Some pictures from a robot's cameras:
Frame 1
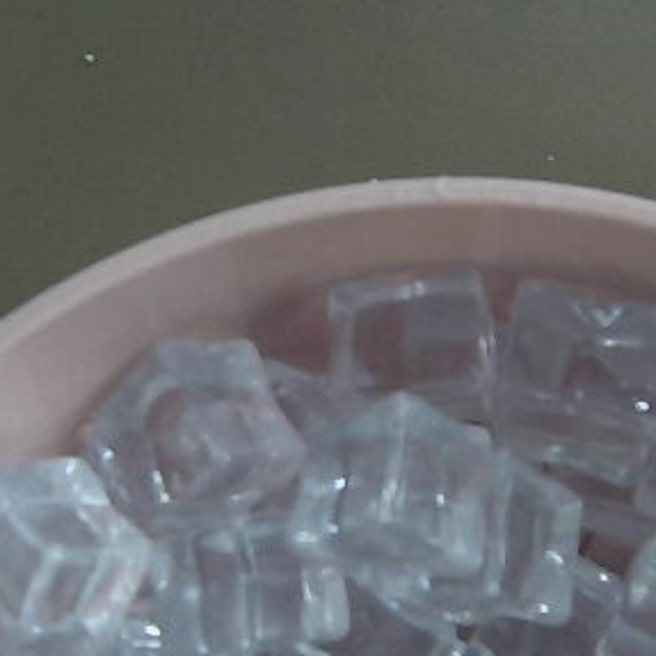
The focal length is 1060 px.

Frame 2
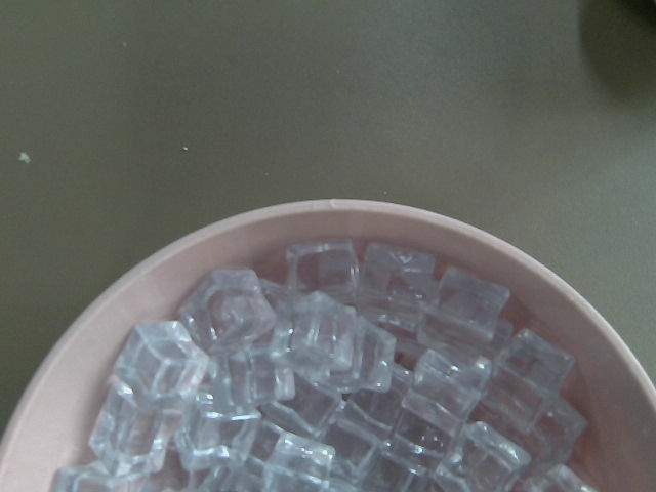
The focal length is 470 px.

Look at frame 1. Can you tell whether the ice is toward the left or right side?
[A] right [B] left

[B]

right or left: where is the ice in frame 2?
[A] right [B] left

[B]

